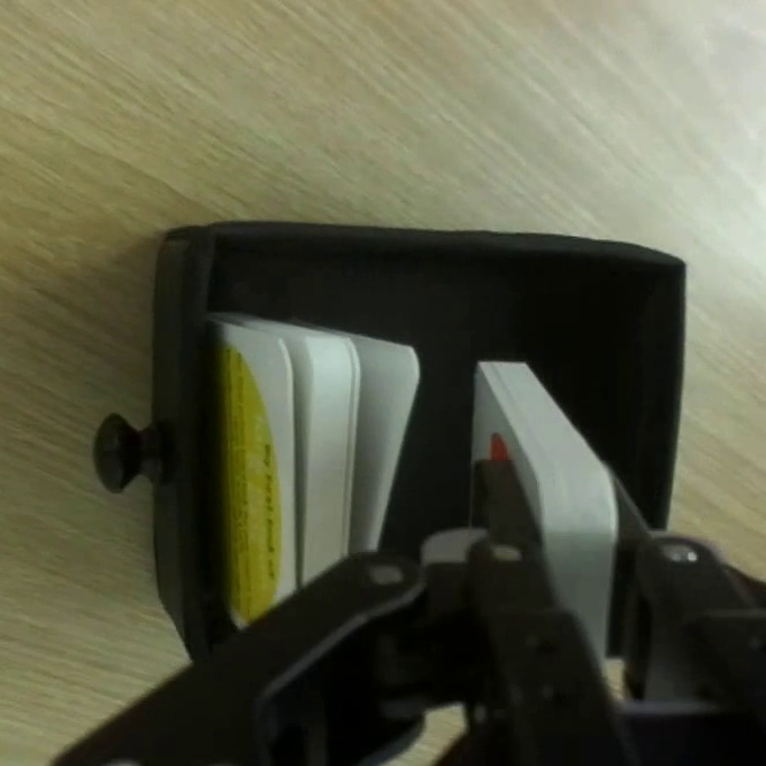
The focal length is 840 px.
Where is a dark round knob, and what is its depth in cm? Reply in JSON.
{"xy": [128, 450], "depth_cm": 24.5}
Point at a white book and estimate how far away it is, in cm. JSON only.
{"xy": [527, 435], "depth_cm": 16.1}
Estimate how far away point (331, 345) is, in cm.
20.2
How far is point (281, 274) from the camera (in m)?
0.29
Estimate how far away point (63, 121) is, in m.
0.26
